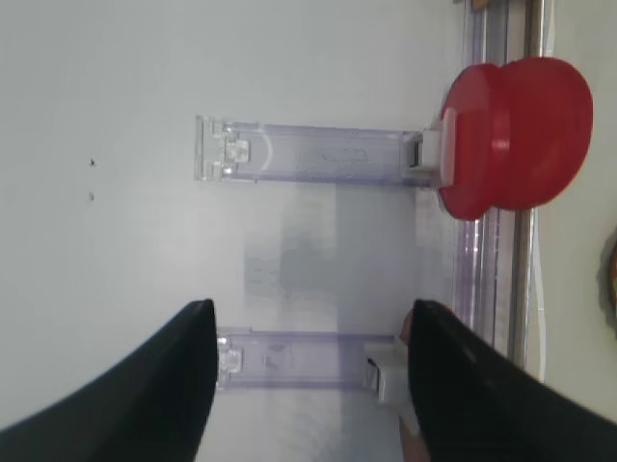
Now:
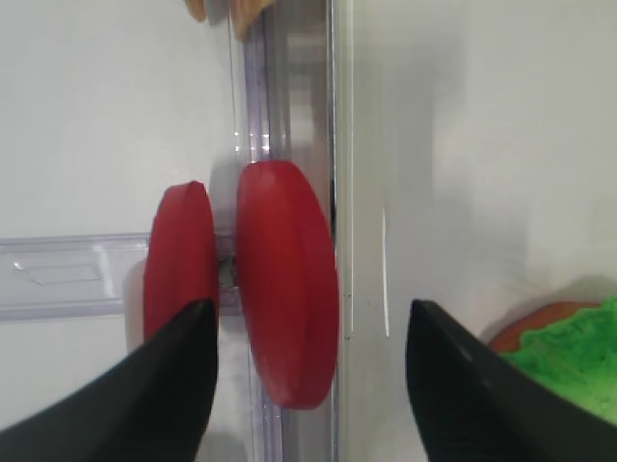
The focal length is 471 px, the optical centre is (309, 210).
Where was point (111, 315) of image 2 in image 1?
[368, 185]
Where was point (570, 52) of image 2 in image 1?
out of view
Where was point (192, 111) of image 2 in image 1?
[437, 54]
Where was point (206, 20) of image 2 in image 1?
[452, 0]
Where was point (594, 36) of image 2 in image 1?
out of view
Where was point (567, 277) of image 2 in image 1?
out of view
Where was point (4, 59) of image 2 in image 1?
[329, 14]
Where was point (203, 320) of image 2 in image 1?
on the gripper
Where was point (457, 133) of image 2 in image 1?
[605, 80]
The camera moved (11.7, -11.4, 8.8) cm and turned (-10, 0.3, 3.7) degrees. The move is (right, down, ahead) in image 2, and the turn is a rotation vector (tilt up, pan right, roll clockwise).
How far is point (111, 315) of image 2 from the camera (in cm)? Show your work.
In image 1: (368, 185)
Lens distortion: small
With the camera's turn undone = (368, 185) rotated by (10, -0.3, -3.7) degrees = (362, 97)
Disparity in x = 362 - 111 = 251 px
Pixels from centre = 362 - 309 = 53 px
Depth = (focal length * move right - pixels from centre * move ahead) / disparity = (471 * 11.7 - 53 * 8.8) / 251 = (5510.7 - 466.4) / 251 = 5044.3 / 251 = 20.1 cm
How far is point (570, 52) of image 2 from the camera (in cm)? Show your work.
In image 1: out of view, so can't triangulate
Depth by eye: about 19.1 cm
